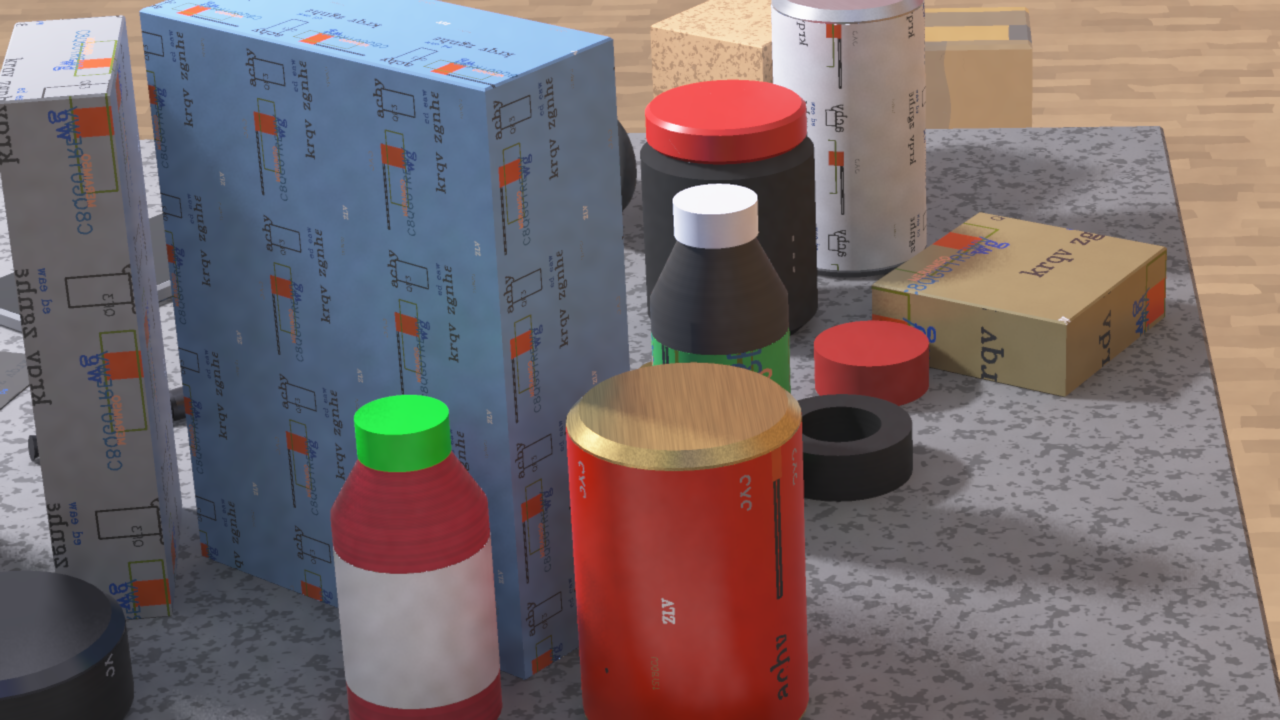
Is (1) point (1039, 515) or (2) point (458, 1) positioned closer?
(1) point (1039, 515)

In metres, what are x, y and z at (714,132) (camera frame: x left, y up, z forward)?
(-0.030, 0.092, 1.230)

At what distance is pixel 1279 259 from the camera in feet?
11.571

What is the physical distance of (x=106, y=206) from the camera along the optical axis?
1.013 m

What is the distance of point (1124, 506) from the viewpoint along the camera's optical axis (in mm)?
1121

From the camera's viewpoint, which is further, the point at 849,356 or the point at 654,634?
the point at 849,356

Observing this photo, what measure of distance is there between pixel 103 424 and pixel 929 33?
2.080m

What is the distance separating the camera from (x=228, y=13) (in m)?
1.024

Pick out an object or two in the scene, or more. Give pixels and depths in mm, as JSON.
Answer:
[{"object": "bottle", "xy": [414, 572], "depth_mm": 960}, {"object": "box", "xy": [1026, 301], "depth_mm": 1219}]

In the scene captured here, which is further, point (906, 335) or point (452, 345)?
point (906, 335)

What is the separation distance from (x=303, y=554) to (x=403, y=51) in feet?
0.656

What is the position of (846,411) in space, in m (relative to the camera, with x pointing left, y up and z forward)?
(-0.079, -0.020, 1.168)

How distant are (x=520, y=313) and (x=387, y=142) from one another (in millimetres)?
69

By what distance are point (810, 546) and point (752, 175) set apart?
0.638ft

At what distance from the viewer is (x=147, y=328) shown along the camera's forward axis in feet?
3.502

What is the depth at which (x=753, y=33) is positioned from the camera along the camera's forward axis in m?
1.358

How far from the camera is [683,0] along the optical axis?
456.4cm

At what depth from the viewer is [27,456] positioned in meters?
1.204
